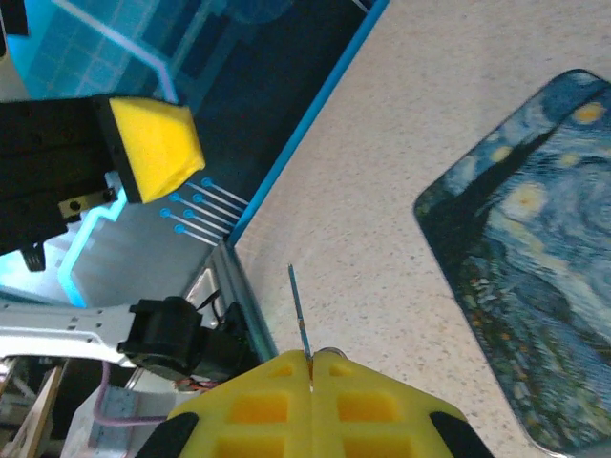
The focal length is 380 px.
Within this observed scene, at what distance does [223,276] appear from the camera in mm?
689

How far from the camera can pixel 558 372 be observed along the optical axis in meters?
0.16

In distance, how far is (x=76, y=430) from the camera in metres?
0.77

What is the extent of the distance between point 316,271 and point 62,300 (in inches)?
22.14

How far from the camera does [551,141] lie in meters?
0.21

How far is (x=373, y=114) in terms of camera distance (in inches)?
20.26

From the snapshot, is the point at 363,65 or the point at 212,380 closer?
the point at 212,380

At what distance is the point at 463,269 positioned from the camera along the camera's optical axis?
0.22 meters

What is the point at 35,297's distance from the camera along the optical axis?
2.319 ft

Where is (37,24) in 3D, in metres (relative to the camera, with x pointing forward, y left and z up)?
(0.549, 0.399, 0.309)

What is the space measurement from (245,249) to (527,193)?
52.4 centimetres

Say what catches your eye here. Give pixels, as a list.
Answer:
- thin key (298,309)

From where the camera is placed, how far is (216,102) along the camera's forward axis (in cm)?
67.7

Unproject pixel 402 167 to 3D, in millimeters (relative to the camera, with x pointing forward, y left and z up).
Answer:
(420, -107, 74)

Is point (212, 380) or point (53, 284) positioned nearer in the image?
point (212, 380)

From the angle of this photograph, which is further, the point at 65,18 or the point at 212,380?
the point at 65,18

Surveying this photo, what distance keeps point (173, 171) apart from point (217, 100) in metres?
0.54

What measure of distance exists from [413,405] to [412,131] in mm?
410
